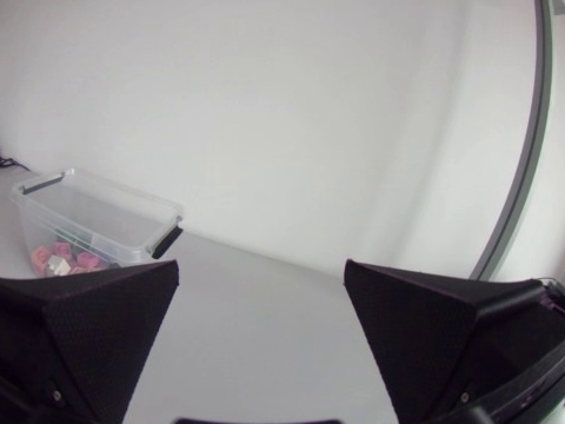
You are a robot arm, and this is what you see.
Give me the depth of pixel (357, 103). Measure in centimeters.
63.3 centimeters
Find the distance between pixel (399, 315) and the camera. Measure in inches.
2.6 inches
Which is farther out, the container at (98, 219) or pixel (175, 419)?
the container at (98, 219)
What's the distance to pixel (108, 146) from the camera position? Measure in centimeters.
64.6 centimeters
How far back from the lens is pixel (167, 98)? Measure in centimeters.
61.3 centimeters
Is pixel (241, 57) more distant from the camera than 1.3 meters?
nope
